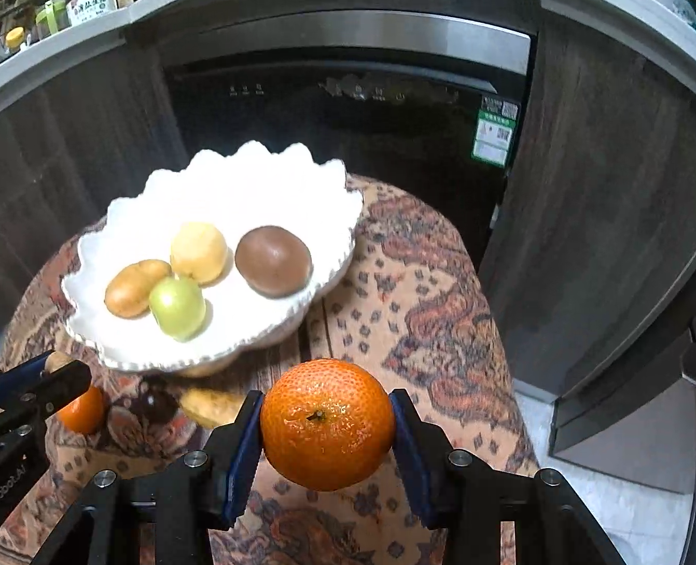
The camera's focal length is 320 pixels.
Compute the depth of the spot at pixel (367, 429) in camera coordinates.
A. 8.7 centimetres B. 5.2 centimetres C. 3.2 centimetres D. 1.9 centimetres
A

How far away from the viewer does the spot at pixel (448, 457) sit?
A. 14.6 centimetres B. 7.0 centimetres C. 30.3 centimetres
B

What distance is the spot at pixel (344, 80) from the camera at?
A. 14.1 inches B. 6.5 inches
A

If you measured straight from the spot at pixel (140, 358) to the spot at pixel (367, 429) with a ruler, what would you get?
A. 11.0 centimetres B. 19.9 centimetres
B

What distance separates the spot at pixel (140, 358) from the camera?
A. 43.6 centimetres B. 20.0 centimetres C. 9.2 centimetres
B

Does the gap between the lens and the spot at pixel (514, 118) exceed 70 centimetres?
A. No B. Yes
A

